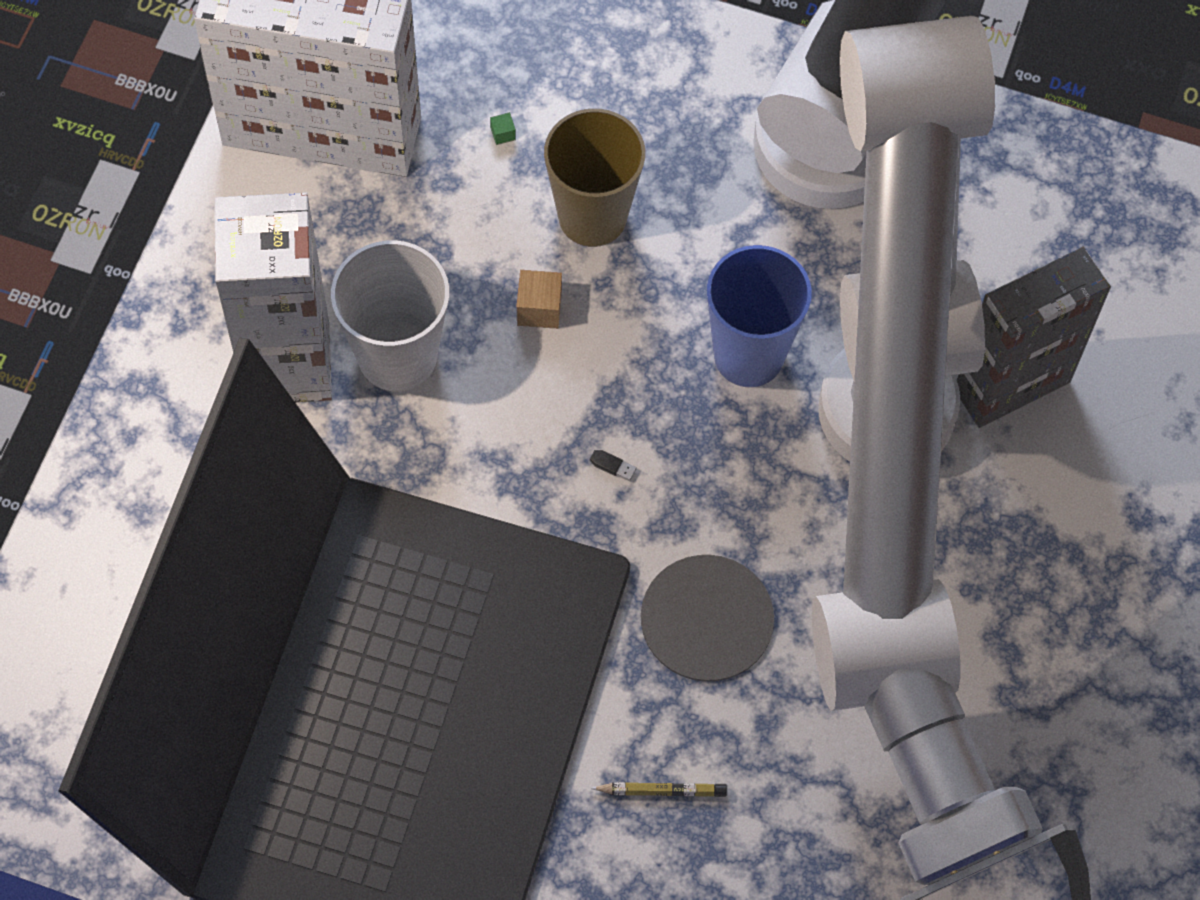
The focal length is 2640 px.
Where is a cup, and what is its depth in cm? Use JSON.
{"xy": [392, 310], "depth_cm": 213.4}
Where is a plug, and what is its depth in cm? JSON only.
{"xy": [612, 464], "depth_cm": 209.7}
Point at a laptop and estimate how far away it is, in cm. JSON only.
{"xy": [339, 678], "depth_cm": 201.4}
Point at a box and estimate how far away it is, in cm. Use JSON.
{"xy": [275, 287], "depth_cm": 193.8}
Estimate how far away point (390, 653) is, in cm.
202.4
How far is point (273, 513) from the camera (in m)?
1.974
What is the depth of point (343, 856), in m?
1.958
